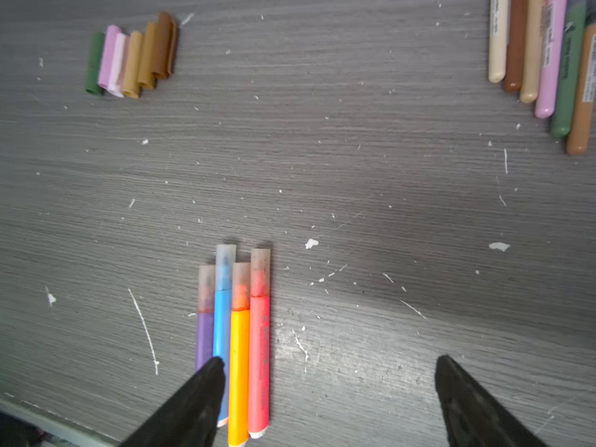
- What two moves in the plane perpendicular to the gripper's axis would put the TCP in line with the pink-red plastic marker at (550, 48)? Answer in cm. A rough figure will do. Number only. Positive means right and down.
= 14, -11
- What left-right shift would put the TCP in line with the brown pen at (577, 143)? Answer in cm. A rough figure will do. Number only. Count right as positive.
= 15
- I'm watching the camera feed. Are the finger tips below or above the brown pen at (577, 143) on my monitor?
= below
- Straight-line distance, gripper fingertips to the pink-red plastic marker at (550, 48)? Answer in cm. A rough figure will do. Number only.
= 22
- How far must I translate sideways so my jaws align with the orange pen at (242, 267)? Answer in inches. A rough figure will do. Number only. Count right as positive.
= -3
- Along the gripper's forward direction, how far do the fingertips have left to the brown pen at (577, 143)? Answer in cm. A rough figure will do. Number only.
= 10
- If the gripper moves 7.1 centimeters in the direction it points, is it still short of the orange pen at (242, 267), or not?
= yes
